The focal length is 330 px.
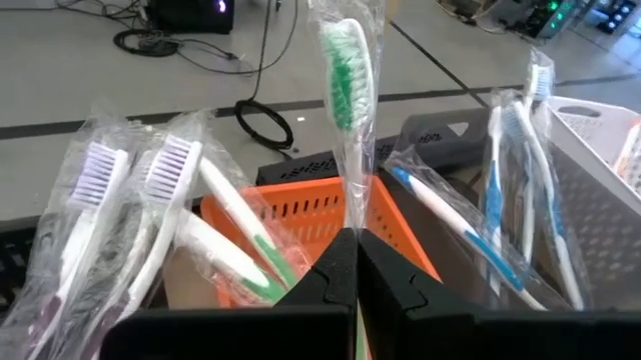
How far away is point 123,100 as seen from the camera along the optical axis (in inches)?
57.99

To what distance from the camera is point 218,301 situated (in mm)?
138

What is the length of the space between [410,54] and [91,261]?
2.823 metres

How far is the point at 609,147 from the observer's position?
0.359 meters

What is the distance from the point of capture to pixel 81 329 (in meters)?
0.114

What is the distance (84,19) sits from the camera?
1812 millimetres

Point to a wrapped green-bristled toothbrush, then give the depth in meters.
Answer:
[349, 74], 0.116 meters

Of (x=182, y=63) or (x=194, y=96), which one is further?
(x=182, y=63)

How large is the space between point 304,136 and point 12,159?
112.5cm

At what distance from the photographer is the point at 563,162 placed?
25.4cm

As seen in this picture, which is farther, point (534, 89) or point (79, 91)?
point (79, 91)

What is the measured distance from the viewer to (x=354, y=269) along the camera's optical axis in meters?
0.076

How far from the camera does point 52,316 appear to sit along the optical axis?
0.112 meters

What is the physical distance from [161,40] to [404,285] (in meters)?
2.176

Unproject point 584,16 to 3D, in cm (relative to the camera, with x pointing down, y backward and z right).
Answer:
(-221.7, -426.4, 346.8)

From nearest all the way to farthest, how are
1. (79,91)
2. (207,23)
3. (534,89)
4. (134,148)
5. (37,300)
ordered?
1. (37,300)
2. (134,148)
3. (534,89)
4. (79,91)
5. (207,23)

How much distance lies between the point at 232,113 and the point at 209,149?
59.74 inches

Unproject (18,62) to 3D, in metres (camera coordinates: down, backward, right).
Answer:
(-0.550, -1.465, -1.386)
